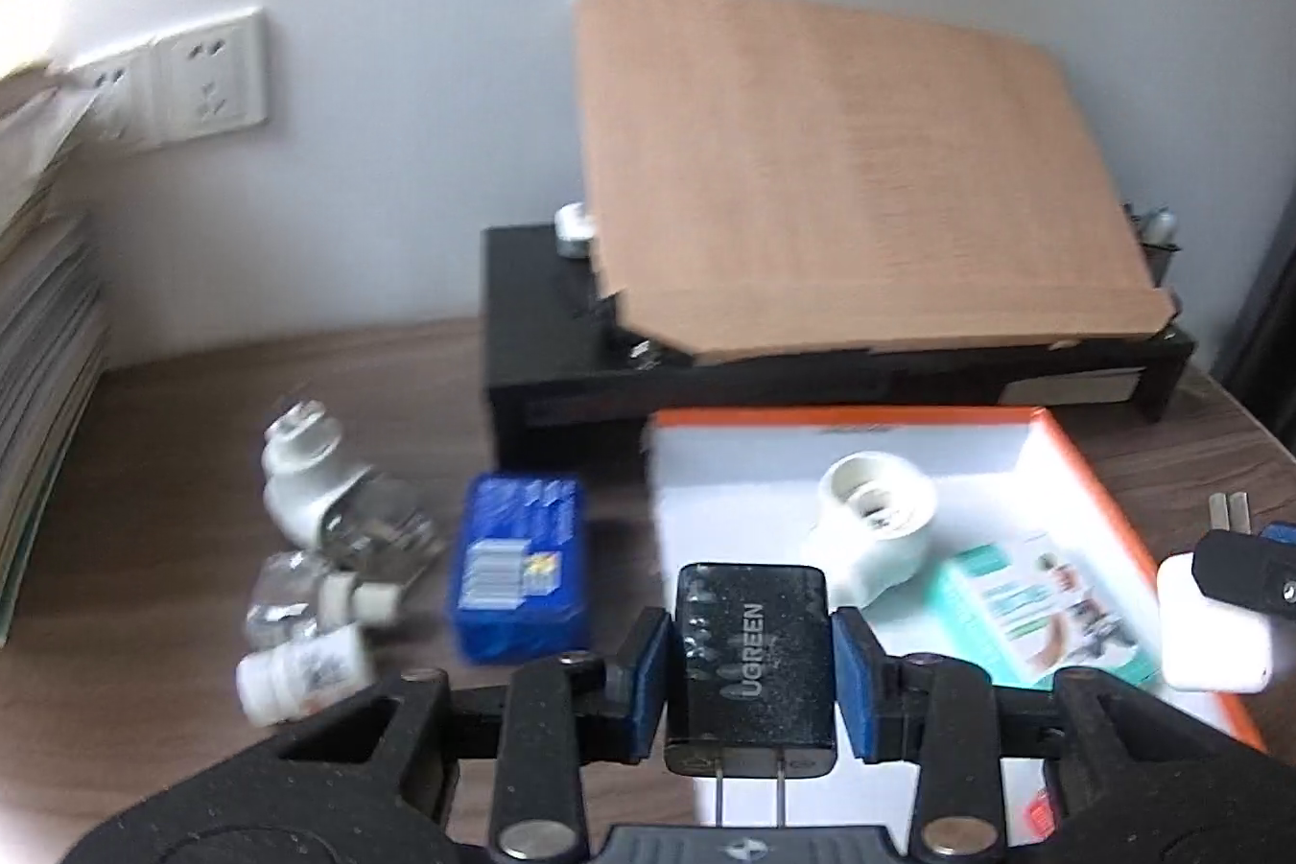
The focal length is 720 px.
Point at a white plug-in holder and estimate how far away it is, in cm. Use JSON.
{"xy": [868, 542], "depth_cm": 30.2}
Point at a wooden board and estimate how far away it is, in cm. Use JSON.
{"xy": [804, 177], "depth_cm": 39.1}
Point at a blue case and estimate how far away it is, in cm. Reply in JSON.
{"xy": [516, 576], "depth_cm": 29.0}
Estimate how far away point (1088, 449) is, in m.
0.470
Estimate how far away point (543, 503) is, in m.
0.324
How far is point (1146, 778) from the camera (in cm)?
6.4
